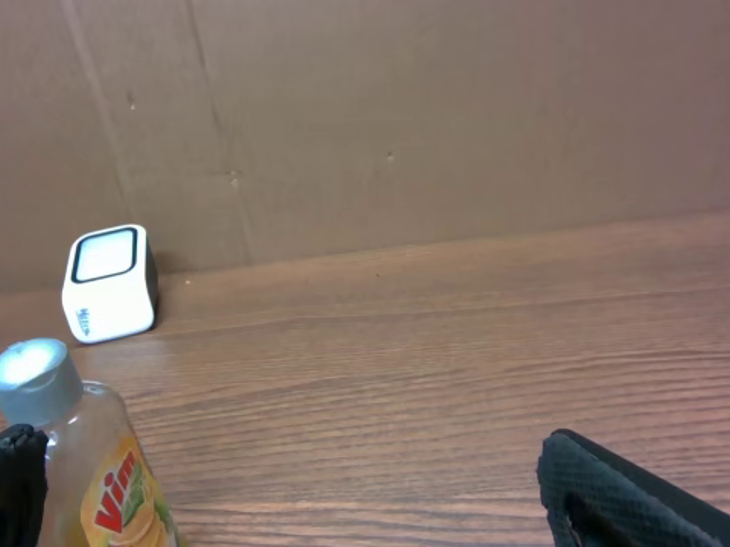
- If we only count the gripper's forward direction, how far is the small bottle near (107, 509) from the fingertips? A rough figure will do.
- 77 millimeters
- Estimate the left/right move needed to align the gripper with the small bottle near (107, 509). A rough figure will do.
- 85 millimeters to the left
- Tell me the up/down offset of the small bottle near (107, 509) relative to the end effector's line of sight in the wrist image. A rough figure will do.
- 110 millimeters down
